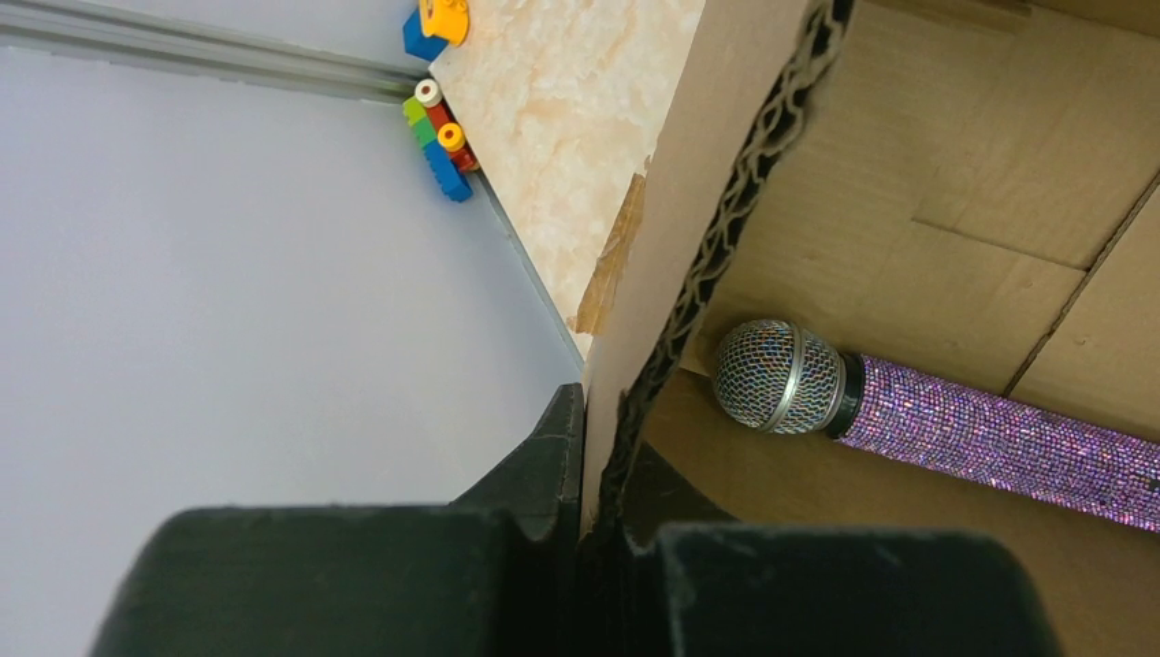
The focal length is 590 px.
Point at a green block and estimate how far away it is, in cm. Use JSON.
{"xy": [412, 110], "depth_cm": 65.1}
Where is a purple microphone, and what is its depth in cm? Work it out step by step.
Pixel: (791, 386)
Opposite edges: (932, 468), (954, 383)
Apparent size = √((954 - 932)² + (468 - 383)²) = 88 px
Real size ≈ 3.8 cm
Depth = focal length × real size / apparent size = 590 × 3.8 / 88 = 25.5 cm
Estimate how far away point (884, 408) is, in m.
0.247
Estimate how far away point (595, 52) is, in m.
0.489
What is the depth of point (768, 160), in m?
0.060
